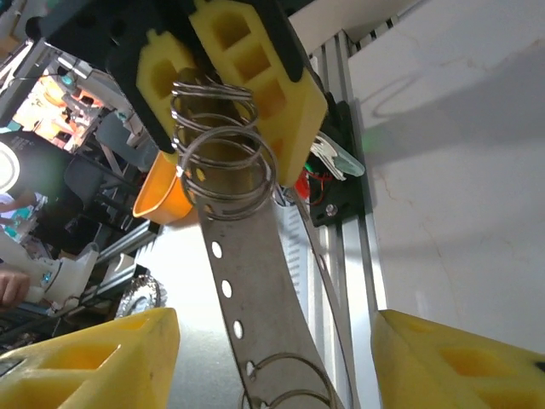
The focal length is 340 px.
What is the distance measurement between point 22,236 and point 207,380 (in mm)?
2705

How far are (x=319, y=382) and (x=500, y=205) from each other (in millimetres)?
261

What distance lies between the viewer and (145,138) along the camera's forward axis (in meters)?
1.277

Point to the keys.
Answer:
(332, 158)

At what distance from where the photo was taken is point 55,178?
7.356ft

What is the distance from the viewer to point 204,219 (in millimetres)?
80

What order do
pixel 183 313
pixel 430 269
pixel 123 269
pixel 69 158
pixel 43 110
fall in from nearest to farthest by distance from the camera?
pixel 430 269
pixel 183 313
pixel 123 269
pixel 69 158
pixel 43 110

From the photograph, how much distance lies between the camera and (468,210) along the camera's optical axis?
0.945ft

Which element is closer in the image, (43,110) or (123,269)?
(123,269)

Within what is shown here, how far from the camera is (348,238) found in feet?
1.203

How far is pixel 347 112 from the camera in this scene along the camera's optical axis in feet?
1.549

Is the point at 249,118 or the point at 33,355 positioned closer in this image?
the point at 33,355

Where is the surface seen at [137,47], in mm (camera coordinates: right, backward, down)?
(-43, -108, -51)

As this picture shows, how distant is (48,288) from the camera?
0.812 m

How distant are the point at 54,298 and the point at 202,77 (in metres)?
0.922

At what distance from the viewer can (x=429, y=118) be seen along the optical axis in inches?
14.58

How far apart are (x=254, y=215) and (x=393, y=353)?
4.8cm

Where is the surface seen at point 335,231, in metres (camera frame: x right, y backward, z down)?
(0.075, -0.385, 0.031)
